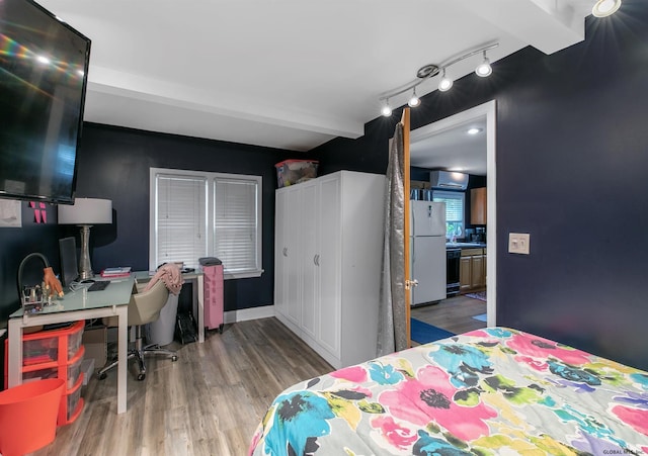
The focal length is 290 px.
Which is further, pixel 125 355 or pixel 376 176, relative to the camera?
pixel 376 176

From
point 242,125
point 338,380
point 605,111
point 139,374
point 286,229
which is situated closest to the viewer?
point 338,380

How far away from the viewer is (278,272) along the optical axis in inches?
160

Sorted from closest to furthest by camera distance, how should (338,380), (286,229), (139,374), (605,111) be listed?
1. (338,380)
2. (605,111)
3. (139,374)
4. (286,229)

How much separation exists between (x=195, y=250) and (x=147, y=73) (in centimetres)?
218

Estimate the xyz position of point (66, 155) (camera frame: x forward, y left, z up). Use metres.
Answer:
(1.48, 1.31, 0.37)

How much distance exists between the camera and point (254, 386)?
2.47 metres

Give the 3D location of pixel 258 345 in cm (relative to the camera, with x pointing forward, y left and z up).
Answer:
(327, 73, -132)

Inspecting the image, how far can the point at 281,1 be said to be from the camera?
1.47 metres

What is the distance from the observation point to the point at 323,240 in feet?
9.61

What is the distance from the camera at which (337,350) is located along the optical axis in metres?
2.71

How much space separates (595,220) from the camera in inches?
59.5

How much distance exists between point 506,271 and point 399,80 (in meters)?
1.61

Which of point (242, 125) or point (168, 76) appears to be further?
point (242, 125)

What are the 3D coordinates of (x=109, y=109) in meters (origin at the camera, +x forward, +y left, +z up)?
(2.83, 2.08, 1.15)

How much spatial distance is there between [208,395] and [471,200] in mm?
5973

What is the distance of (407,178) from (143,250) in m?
3.15

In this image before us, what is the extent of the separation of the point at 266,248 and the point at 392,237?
240cm

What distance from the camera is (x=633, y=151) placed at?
1395 millimetres

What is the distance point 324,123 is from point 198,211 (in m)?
2.00

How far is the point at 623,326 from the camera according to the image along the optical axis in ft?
4.65

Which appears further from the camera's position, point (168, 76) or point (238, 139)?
point (238, 139)

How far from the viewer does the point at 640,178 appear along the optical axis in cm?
137
